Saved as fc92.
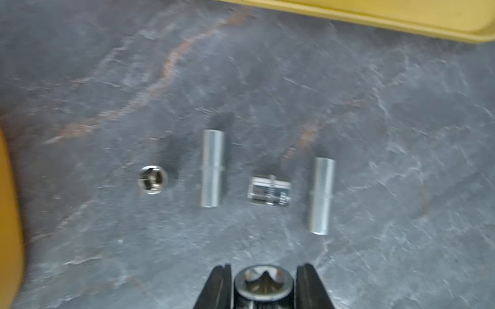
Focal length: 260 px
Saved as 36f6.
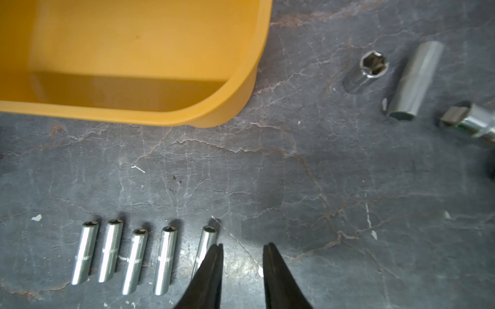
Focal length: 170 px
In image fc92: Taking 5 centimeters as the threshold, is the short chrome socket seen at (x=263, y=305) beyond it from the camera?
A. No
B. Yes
B
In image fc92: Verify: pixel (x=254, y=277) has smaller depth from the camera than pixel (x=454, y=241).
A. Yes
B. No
A
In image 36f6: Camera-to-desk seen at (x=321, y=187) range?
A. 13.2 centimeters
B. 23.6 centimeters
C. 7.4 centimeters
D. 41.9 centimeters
A
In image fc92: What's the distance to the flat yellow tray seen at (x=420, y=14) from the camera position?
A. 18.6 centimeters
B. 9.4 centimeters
A
